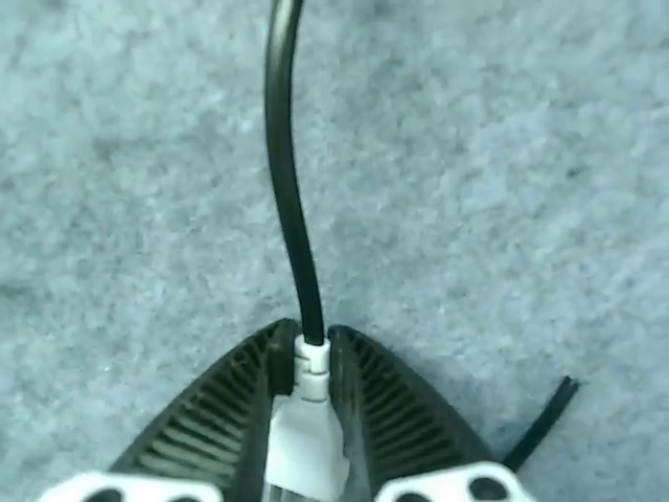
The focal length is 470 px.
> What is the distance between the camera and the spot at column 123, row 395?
The camera is 12.9 cm from the spot at column 123, row 395.
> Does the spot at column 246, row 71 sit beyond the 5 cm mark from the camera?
Yep.
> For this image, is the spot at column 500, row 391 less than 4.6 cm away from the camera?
Nope.
